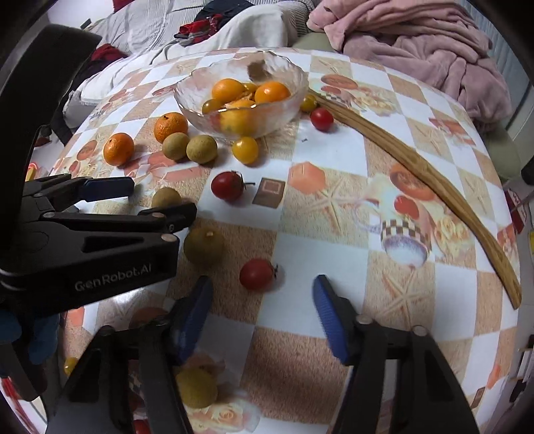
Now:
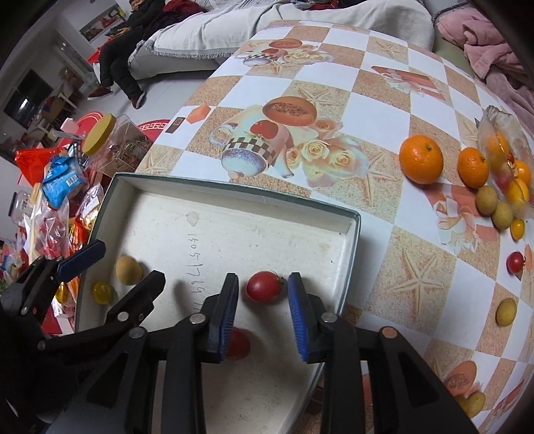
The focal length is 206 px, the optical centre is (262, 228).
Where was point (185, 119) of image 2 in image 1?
[54, 169]
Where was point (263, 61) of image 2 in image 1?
[96, 117]
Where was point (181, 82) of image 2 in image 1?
hidden
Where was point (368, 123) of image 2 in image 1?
hidden
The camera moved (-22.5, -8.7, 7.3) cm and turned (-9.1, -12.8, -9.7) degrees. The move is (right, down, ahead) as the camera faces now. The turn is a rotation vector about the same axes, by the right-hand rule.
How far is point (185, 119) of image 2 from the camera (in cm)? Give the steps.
In image 1: (54, 169)
Lens distortion: too large to triangulate
Estimated depth ~ 20.4 cm
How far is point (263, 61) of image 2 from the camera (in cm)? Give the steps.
In image 1: (96, 117)
Lens distortion: too large to triangulate
Estimated depth ~ 21.0 cm
